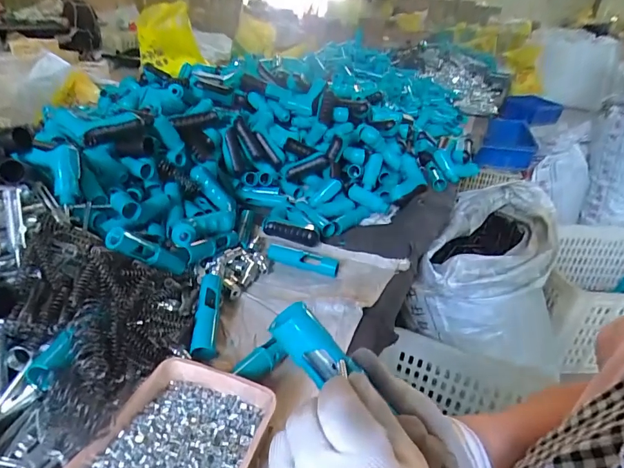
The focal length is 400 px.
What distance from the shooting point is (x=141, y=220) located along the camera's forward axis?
0.644 metres

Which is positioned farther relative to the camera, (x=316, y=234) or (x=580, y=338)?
(x=580, y=338)

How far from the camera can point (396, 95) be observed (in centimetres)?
138.1

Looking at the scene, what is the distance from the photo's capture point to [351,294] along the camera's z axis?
628mm

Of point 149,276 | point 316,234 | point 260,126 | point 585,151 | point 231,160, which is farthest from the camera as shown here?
point 585,151

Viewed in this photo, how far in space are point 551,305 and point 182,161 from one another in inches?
44.19

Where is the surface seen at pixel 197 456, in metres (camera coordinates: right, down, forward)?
(-0.103, 0.200, 0.357)

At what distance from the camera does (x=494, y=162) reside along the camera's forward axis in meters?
2.162

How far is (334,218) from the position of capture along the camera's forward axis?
2.678 feet

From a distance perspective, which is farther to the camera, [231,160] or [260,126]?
[260,126]

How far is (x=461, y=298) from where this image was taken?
0.882 meters

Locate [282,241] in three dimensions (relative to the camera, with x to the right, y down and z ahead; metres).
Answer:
(-0.058, 0.014, 0.761)

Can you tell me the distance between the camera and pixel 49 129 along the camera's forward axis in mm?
678

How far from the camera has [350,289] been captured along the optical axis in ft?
2.091

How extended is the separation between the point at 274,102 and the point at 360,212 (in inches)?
15.11

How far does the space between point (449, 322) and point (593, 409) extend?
27.36 inches

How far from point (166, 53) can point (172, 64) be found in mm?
35

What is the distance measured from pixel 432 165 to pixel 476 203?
0.480 ft

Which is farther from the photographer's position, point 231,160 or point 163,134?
point 231,160

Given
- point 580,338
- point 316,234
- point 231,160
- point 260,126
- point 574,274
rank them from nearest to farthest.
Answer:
point 316,234 < point 231,160 < point 260,126 < point 580,338 < point 574,274

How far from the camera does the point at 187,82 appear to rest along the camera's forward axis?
95.9 centimetres

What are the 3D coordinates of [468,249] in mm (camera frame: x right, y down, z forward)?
(400, 40, 1058)

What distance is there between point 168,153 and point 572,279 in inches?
63.02
